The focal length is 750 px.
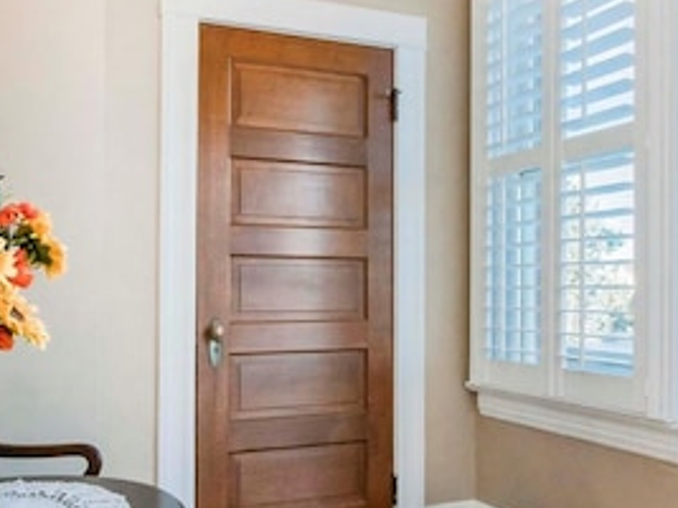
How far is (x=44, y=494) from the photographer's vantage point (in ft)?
5.02

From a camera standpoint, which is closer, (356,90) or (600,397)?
(600,397)

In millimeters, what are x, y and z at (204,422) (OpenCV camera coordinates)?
(-496, 627, 2730)

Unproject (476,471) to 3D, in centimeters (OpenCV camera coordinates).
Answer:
(58, 93, 314)

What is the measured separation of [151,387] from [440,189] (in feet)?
4.69

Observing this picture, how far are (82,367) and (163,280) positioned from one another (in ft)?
1.39

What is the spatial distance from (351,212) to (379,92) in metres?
0.50

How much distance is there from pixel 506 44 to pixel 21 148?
5.97ft

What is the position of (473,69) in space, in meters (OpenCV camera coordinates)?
(0.56, -0.76, 3.18)

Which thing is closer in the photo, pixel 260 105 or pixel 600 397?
pixel 600 397

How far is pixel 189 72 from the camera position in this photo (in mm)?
2759

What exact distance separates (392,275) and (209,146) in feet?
2.92

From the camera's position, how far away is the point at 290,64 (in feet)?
9.69

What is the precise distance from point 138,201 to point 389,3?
1.32m

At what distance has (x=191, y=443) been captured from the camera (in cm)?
268

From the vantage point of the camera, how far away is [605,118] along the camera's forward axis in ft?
8.23

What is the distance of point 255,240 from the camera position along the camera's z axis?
286 cm

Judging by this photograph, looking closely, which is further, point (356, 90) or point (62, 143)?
point (356, 90)

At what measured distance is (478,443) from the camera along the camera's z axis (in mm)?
3136

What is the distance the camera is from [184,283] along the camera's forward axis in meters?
2.70

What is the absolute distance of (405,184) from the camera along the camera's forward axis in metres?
3.10
